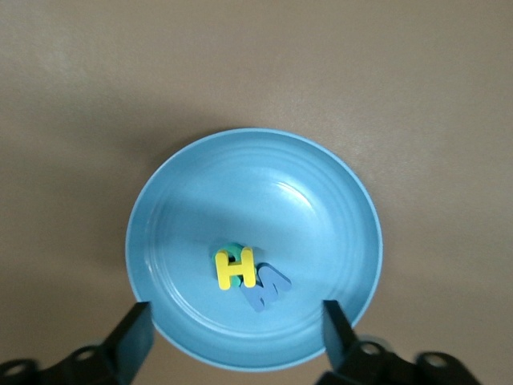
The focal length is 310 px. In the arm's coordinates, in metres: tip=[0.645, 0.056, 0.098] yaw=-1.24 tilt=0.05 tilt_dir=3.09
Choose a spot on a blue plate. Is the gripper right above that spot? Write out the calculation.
Blue plate: pixel (262, 188)
Spot straight below the gripper: (245, 253)
Error right in the picture ≈ 0.014 m
Error up in the picture ≈ 0.049 m
Picture right, in the arm's axes = (cos(yaw), sin(yaw)) = (cos(-1.24), sin(-1.24)) = (0.325, -0.946)
Picture up, in the arm's axes = (-sin(yaw), cos(yaw)) = (0.946, 0.325)
Move = error right × picture right + error up × picture up = 0.014 × (0.325, -0.946) + 0.049 × (0.946, 0.325) = (0.051, 0.003) m
New position = tip + move = (0.645, 0.056) + (0.051, 0.003) = (0.696, 0.059) m
Length of the move = √(0.051² + 0.003²) = 0.051 m
Lined up (within 0.02 m)? 0.051 ≥ 0.02, so no
